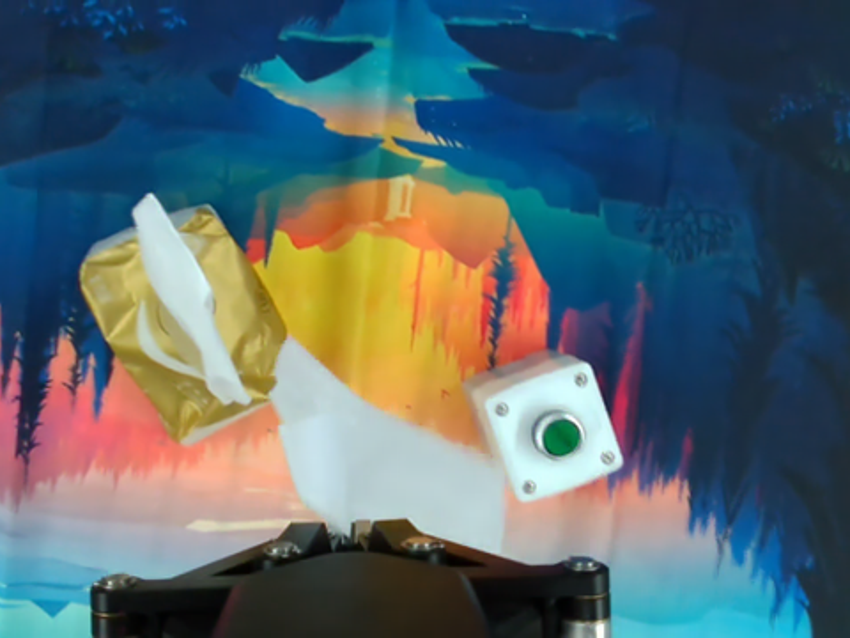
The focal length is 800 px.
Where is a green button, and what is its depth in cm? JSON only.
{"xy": [564, 433], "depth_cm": 48.0}
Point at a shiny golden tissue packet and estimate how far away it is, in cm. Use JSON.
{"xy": [114, 280], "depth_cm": 48.6}
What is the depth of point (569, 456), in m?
0.479
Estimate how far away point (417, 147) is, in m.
0.536
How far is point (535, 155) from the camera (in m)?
0.544
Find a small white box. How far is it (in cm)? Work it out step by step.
Location: (535, 399)
Opposite edges: (521, 361), (567, 487)
Apparent size = √((567 − 521)² + (487 − 361)²) = 134 px
True size ≈ 8.5 cm
Distance = focal length × true size / apparent size = 800 × 8.5 / 134 = 50.7 cm
